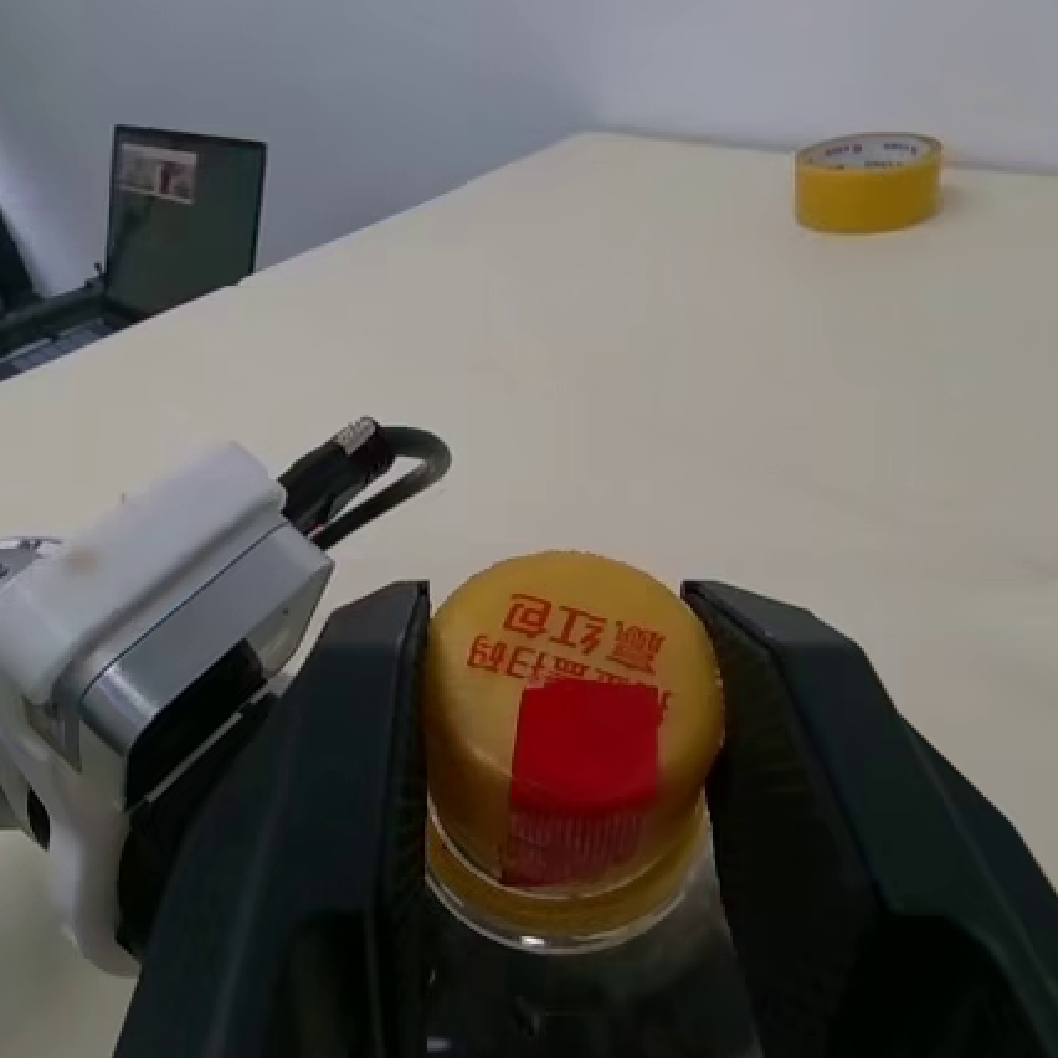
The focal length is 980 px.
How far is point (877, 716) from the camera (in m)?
0.071
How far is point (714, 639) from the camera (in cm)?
8.9
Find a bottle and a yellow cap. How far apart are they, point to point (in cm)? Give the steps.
Bottle: pixel (535, 679), depth ~ 8.3 cm
Yellow cap: pixel (574, 723), depth ~ 8.1 cm
Gap across the image ~ 0.4 cm
Depth gap = 8.3 - 8.1 = 0.2 cm
Straight-line distance = sqrt(gap across the image**2 + depth gap**2) = sqrt(0.4**2 + 0.2**2) = 0.4 cm
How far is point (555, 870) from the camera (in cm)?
8.5
